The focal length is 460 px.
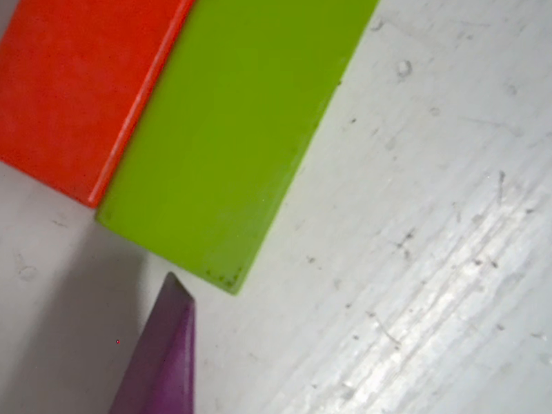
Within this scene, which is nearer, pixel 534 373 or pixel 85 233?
pixel 85 233

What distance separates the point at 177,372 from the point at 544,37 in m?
0.112

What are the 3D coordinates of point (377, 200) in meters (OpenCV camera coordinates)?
(0.022, -0.001, 0.124)

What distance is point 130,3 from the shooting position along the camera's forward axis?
82 millimetres

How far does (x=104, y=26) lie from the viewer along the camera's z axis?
81 millimetres

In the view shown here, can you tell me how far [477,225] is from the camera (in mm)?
130

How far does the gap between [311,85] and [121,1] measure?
0.037 m

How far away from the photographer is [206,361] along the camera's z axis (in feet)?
0.370

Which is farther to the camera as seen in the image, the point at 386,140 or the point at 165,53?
the point at 386,140

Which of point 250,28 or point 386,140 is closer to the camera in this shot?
point 250,28

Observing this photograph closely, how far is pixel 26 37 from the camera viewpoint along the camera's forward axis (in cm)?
7.7

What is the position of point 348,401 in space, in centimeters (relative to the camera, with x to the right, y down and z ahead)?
(1.6, 4.4, 12.1)

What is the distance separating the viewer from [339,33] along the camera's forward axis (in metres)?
0.092

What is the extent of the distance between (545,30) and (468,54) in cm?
1.8

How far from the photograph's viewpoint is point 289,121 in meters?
0.089

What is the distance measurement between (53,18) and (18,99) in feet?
0.049

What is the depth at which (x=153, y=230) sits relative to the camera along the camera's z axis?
0.269ft

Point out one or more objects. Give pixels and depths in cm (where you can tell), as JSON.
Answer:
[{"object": "purple wooden wedge", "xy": [145, 401]}, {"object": "red wooden cuboid", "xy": [93, 23], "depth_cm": 8.0}, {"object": "green wooden cuboid", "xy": [237, 92], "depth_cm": 8.7}]
